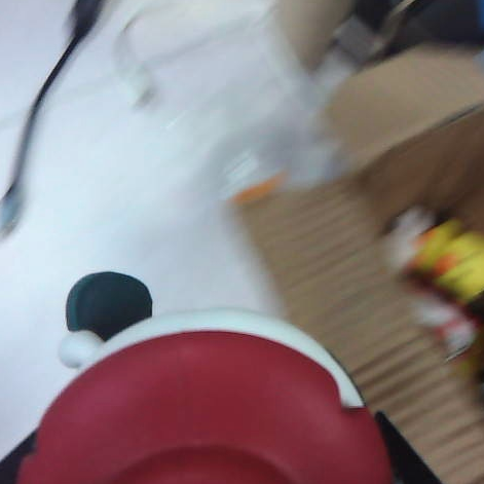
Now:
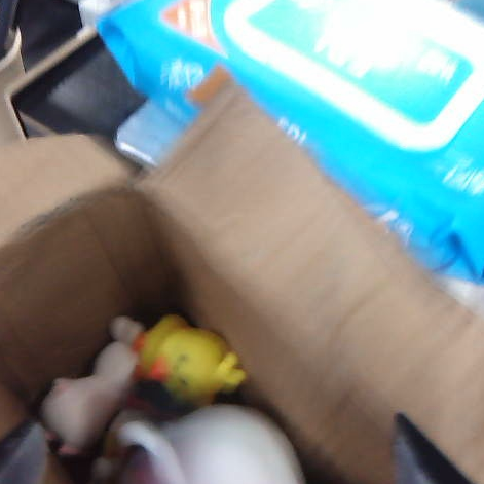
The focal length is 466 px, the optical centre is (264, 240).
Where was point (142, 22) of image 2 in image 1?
out of view
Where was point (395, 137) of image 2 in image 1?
out of view
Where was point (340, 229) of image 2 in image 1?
out of view
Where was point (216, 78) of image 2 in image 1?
out of view
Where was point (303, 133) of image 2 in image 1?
out of view
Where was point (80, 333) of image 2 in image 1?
[392, 210]
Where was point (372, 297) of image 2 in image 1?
out of view
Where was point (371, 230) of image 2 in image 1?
out of view
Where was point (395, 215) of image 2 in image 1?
out of view
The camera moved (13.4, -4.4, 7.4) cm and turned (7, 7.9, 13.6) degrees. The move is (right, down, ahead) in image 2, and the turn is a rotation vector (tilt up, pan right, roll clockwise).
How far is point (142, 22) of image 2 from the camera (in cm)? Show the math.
Same point in image 1: out of view, so can't triangulate
Depth: about 21.5 cm
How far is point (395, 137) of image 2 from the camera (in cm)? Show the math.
Same point in image 1: out of view, so can't triangulate
Depth: about 19.3 cm
